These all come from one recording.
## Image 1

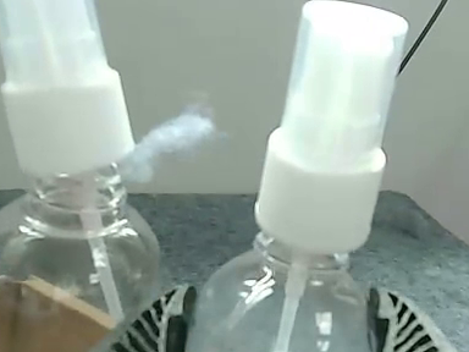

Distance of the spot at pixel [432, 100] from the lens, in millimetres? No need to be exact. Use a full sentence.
Along the camera's viewing axis, the spot at pixel [432, 100] is 443 millimeters out.

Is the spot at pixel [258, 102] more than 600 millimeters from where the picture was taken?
Nope.

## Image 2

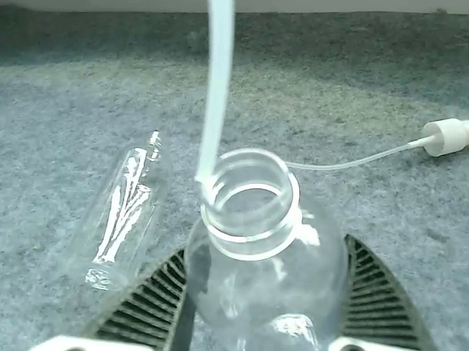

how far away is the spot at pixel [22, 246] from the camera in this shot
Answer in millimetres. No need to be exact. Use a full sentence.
The range from the camera to the spot at pixel [22, 246] is 241 millimeters.

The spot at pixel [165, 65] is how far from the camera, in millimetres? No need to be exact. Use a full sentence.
The z-distance from the camera to the spot at pixel [165, 65] is 384 millimeters.

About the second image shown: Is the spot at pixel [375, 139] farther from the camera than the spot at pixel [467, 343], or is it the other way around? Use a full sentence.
Of the spot at pixel [375, 139] and the spot at pixel [467, 343], the one with the larger depth is the spot at pixel [375, 139].

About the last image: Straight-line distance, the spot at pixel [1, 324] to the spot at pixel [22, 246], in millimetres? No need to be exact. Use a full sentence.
The real-world distance between the spot at pixel [1, 324] and the spot at pixel [22, 246] is approximately 55 millimeters.

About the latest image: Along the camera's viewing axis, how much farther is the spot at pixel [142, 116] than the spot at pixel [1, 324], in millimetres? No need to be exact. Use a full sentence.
Taking the spot at pixel [1, 324] as the reference, the spot at pixel [142, 116] is farther away by 120 millimeters.

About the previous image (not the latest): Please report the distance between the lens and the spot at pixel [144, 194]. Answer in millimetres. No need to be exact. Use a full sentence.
From where the picture was taken, the spot at pixel [144, 194] is about 384 millimeters away.

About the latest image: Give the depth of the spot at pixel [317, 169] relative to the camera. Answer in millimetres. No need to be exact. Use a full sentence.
The spot at pixel [317, 169] sits 239 millimeters from the camera.

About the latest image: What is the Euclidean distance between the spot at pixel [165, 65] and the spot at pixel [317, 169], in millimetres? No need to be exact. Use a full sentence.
The segment joining the spot at pixel [165, 65] and the spot at pixel [317, 169] has a length of 231 millimeters.

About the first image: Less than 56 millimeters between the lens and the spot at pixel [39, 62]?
Nope.

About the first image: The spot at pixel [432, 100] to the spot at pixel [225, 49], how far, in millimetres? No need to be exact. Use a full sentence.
The spot at pixel [225, 49] lies at a distance from the spot at pixel [432, 100] of about 187 millimeters.

